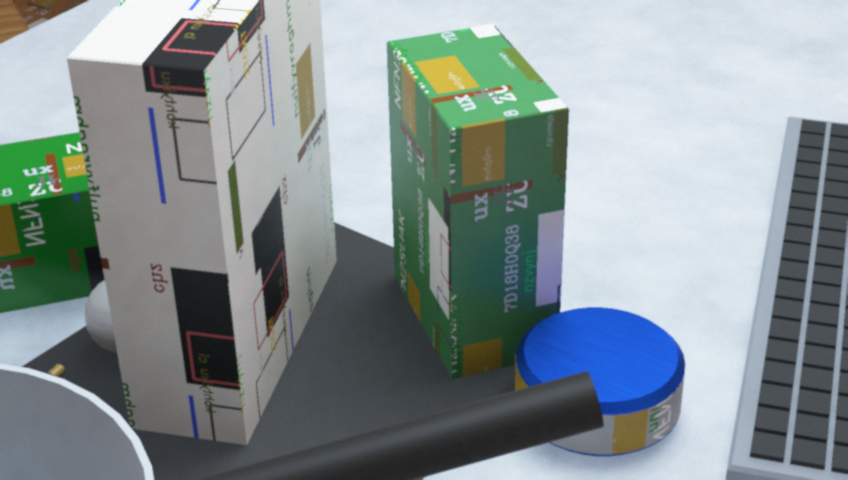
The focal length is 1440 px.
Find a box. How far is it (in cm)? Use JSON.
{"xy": [475, 192], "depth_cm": 70.2}
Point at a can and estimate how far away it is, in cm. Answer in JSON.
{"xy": [617, 369], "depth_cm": 71.2}
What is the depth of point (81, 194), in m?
0.80
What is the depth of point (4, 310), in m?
0.82
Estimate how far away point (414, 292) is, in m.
0.80
